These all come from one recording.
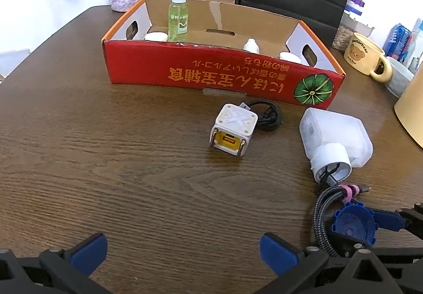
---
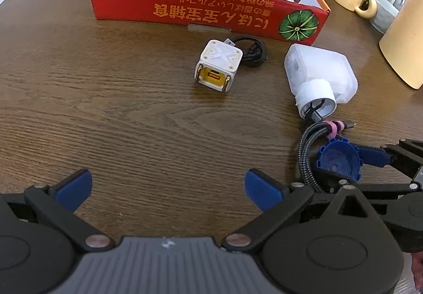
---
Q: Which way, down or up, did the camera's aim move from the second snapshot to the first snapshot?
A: Up
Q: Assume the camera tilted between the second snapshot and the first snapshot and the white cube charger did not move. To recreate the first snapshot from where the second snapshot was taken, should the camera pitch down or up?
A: Up
